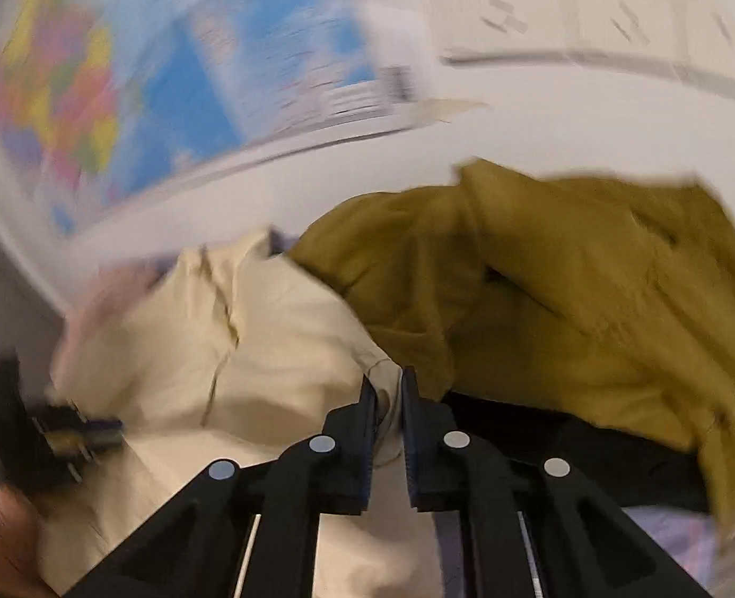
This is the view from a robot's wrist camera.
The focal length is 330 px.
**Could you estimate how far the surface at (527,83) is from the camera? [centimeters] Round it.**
14

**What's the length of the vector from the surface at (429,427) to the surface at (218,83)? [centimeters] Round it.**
30

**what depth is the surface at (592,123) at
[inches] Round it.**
5

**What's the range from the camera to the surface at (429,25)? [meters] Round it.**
0.14

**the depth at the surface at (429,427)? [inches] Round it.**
3

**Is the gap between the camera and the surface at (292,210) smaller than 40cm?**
yes

